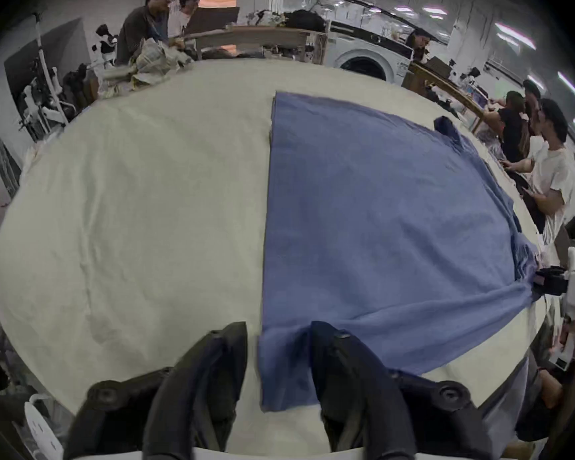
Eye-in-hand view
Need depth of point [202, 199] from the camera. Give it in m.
~0.171 meters
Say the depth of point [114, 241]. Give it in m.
~0.136 meters
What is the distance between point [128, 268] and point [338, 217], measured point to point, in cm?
~20.9 centimeters
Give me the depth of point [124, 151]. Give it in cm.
~20.0 centimeters
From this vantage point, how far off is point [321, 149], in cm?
~23.0 centimeters
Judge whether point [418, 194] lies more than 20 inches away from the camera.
Nope
